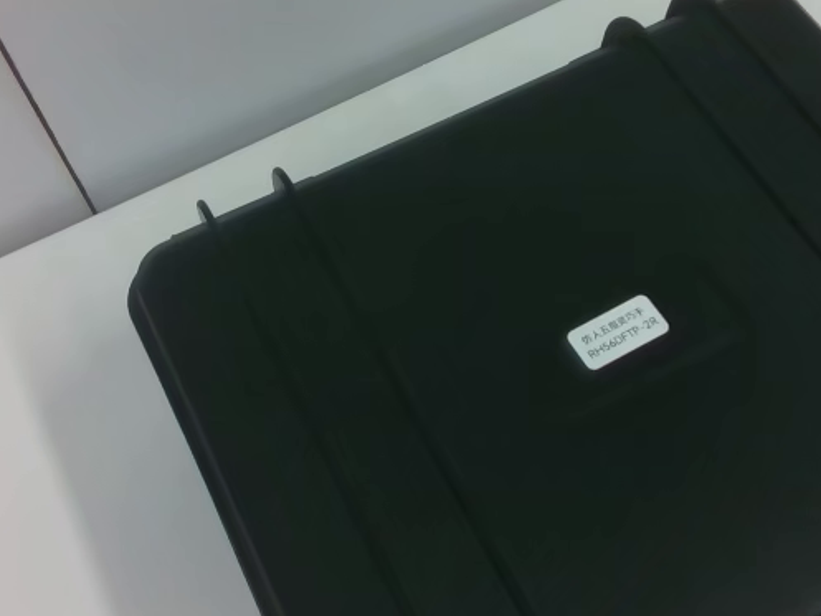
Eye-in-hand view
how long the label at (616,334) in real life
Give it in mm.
The physical length of the label at (616,334) comes to roughly 30 millimeters.
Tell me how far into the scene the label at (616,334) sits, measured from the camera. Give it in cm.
The distance between the lens and the label at (616,334) is 32.0 centimeters.
